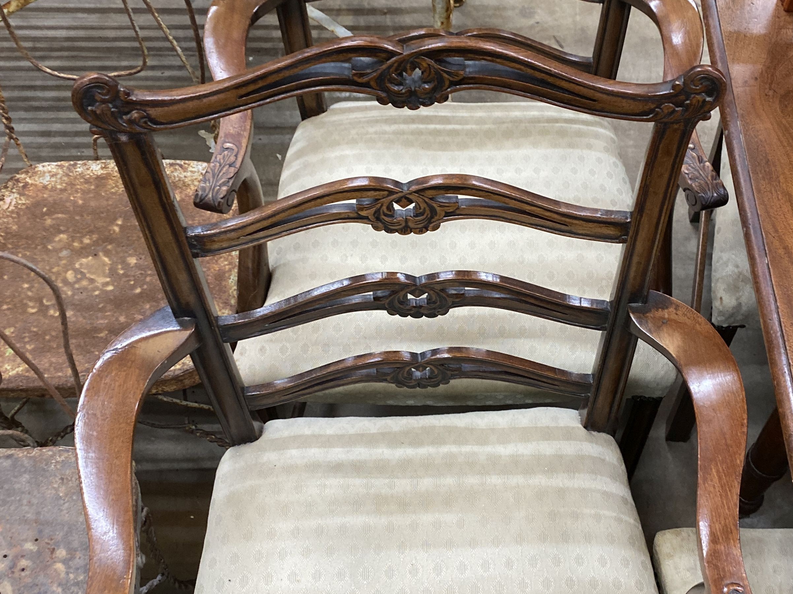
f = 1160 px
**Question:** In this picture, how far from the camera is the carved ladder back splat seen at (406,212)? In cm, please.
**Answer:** 102.9 centimeters

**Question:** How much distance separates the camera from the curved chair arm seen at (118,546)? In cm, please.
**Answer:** 98.8 centimeters

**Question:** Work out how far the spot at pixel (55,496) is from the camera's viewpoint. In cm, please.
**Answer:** 130.7 centimeters

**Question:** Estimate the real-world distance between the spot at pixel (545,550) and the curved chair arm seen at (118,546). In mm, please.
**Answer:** 428 millimeters

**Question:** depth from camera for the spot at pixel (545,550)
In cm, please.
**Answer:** 118.9 centimeters

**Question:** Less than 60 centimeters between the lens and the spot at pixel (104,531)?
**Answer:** no

